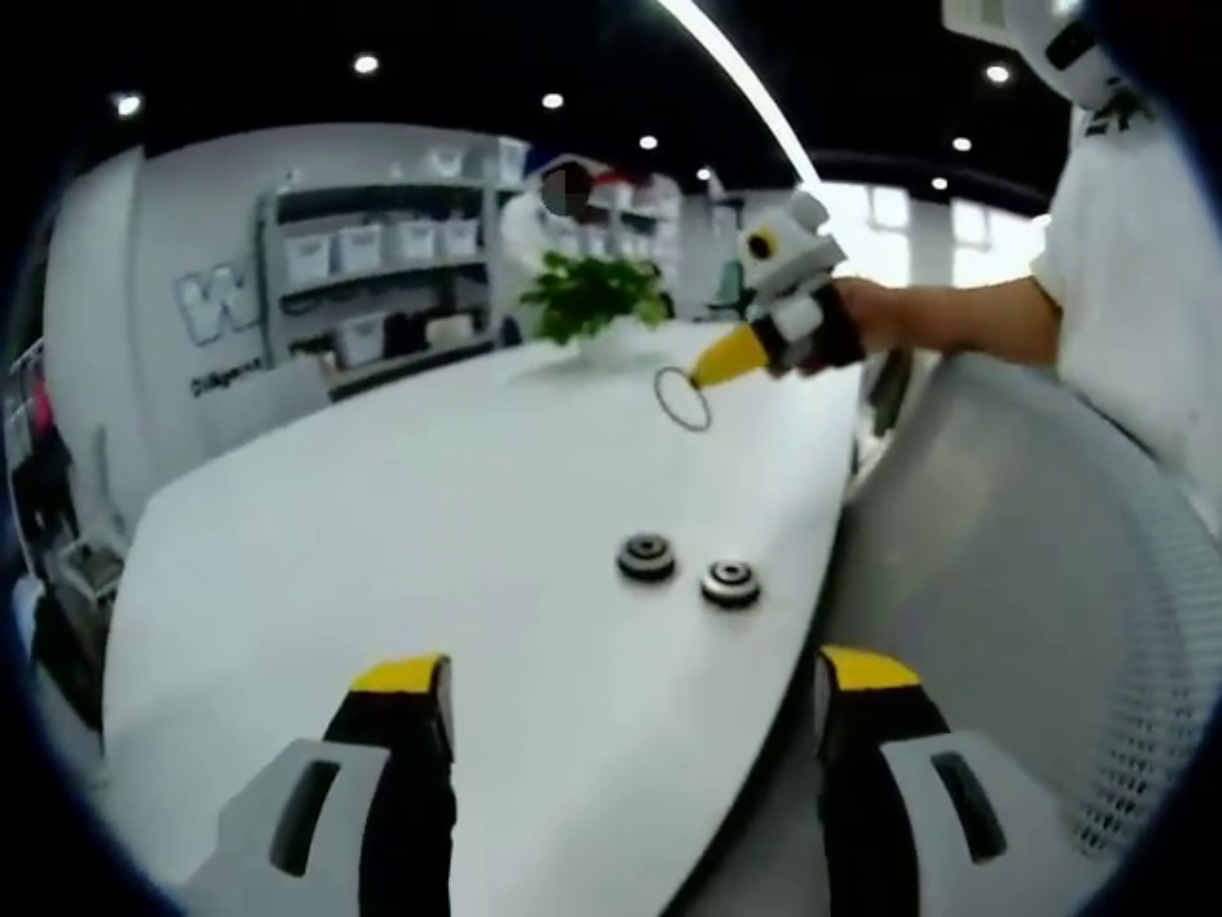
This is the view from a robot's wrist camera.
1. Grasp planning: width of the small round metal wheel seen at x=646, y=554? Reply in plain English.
Measured across, the small round metal wheel seen at x=646, y=554 comes to 4.1 centimetres.
